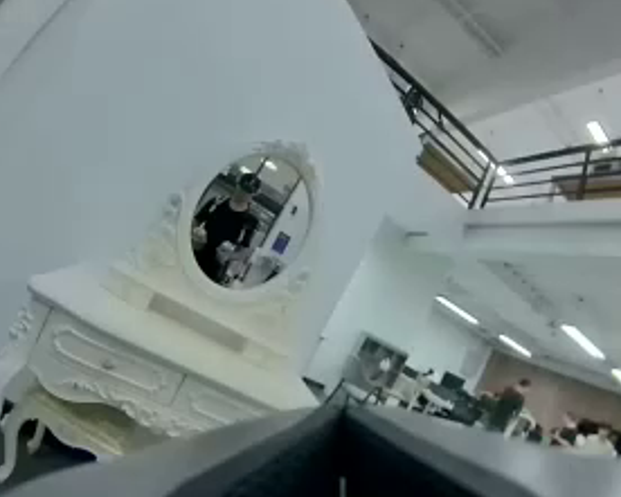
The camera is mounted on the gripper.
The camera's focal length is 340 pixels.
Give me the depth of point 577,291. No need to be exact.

333 cm.

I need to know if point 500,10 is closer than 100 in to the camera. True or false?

False.

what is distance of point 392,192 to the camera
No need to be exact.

162 cm.

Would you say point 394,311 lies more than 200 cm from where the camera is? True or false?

True.

